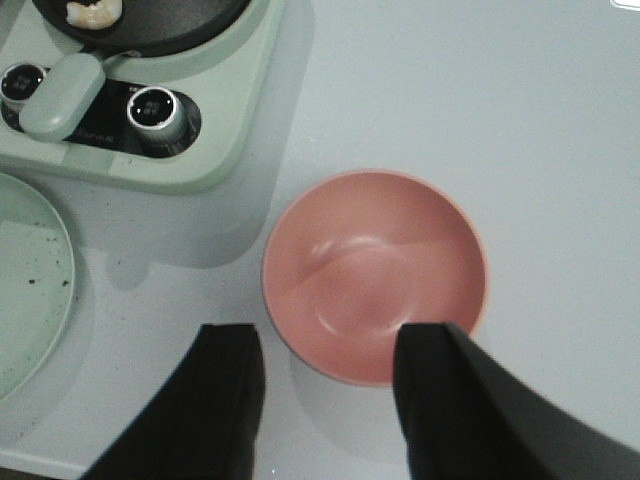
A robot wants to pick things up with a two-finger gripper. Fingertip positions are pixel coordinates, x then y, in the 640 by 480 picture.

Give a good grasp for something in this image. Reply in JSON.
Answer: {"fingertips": [[167, 83], [167, 162]]}

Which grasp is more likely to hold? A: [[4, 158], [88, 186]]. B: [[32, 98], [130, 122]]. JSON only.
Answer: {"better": "B", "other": "slips"}

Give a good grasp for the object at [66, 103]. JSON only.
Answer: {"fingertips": [[61, 176], [110, 60]]}

